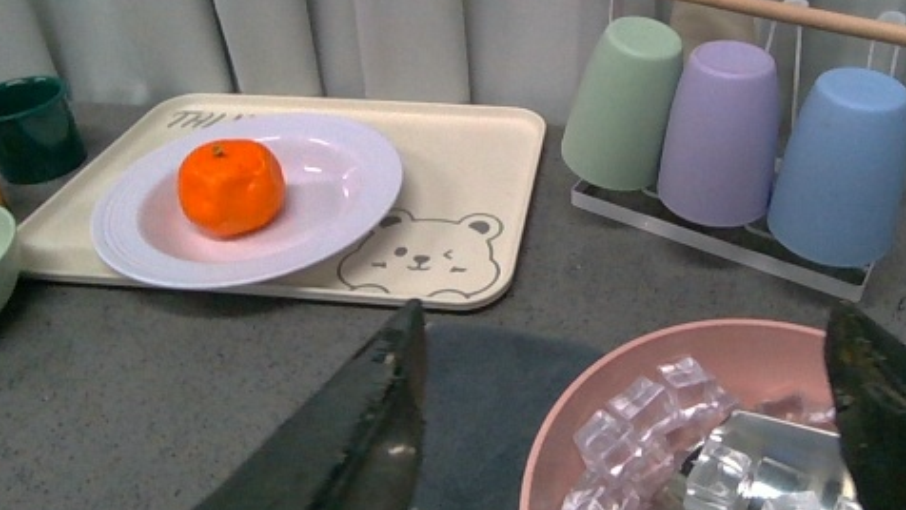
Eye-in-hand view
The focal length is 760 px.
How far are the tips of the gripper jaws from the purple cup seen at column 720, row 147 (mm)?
388 mm

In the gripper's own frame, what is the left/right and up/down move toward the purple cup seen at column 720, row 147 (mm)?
98 mm to the right and 168 mm down

